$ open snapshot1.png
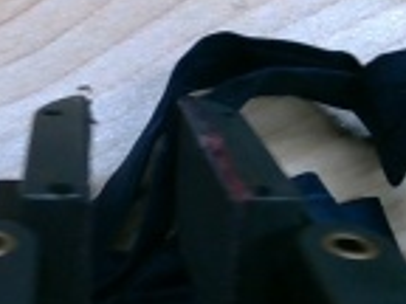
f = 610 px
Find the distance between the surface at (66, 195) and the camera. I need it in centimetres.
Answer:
7.3 centimetres
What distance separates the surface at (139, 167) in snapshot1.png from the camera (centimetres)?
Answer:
10.0 centimetres
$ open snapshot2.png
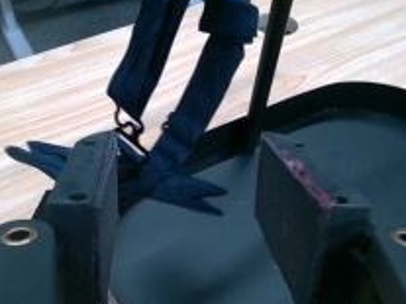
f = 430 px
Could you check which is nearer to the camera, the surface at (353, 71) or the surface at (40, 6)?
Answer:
the surface at (353, 71)
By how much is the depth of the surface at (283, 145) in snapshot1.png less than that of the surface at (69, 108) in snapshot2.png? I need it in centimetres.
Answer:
26.2 centimetres
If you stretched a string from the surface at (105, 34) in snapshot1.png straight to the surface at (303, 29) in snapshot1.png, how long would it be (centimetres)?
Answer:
4.1 centimetres
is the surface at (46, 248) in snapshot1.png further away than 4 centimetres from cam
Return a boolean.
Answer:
true
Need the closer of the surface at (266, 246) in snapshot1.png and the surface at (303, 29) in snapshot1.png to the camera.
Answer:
the surface at (266, 246) in snapshot1.png
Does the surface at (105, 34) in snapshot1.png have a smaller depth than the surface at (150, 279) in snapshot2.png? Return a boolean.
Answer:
true
